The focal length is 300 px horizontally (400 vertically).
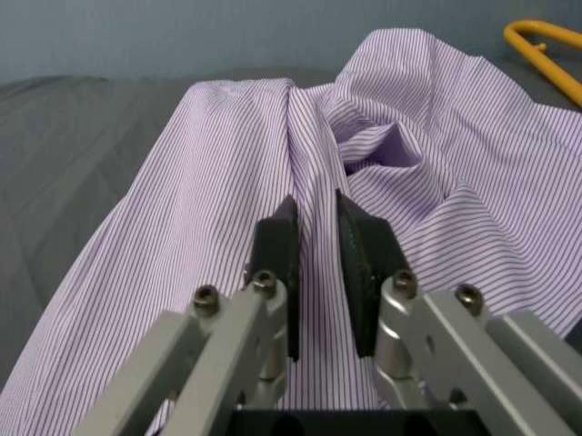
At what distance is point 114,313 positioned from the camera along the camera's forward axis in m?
0.165

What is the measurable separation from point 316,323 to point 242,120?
0.347 feet

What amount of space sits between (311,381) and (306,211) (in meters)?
0.058

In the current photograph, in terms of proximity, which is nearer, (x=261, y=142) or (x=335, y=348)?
(x=335, y=348)

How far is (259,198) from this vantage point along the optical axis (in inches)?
6.30

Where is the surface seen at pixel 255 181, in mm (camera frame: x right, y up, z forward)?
(-19, 16, 165)

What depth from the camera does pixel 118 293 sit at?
17.1 centimetres

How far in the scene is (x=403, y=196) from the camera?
6.80 inches

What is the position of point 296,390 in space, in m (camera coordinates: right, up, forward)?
(0.003, -0.053, 0.122)

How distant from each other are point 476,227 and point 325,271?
9.4cm

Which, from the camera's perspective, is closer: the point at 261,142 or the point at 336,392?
the point at 336,392

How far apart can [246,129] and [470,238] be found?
13.6cm

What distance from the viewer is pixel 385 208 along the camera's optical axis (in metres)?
0.171

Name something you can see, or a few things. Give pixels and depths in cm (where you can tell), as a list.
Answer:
- purple-striped shirt [228, 182]: 16.5 cm
- grey seat [73, 154]
- hanger [550, 70]

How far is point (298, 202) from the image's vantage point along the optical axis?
0.150 meters

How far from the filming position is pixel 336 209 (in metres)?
0.144

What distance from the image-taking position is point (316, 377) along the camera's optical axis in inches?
4.90
